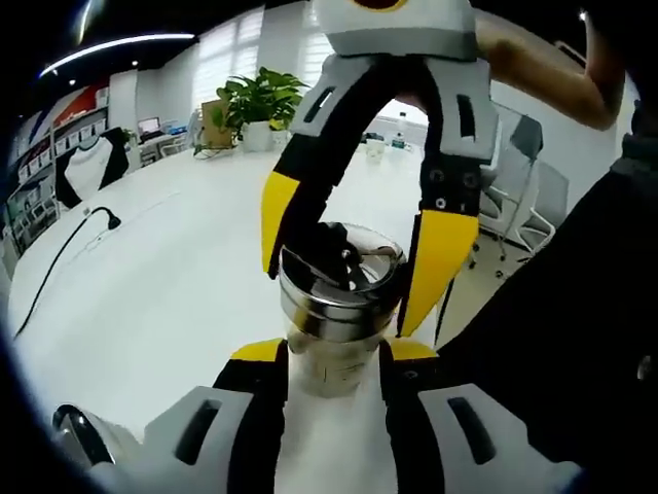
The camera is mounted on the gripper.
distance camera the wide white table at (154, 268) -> That's 8.5 in.
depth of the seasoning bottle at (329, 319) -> It's roughly 3.0 in from the lens.
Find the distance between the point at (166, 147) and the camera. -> The depth is 63.7 in.
